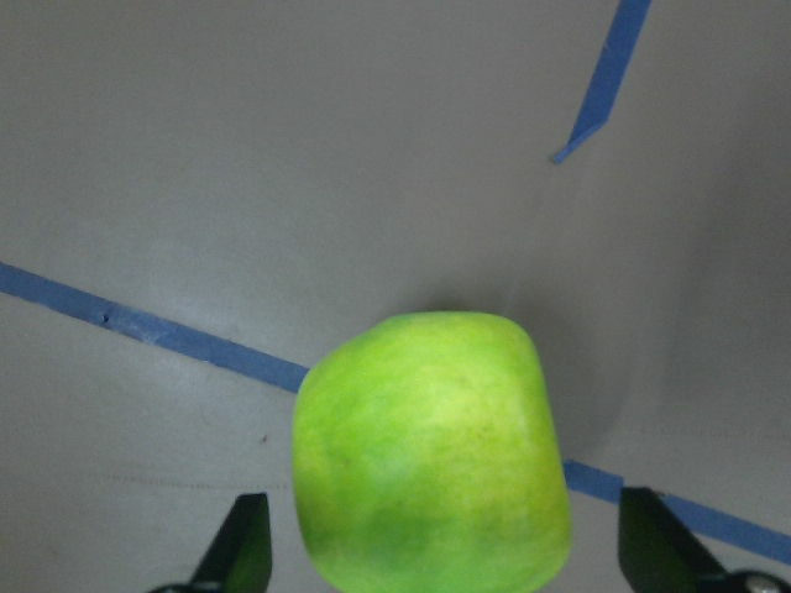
Query: What's the distance between the gripper's fingertips and the apple, in m? Round it. Just the number.
Result: 0.04
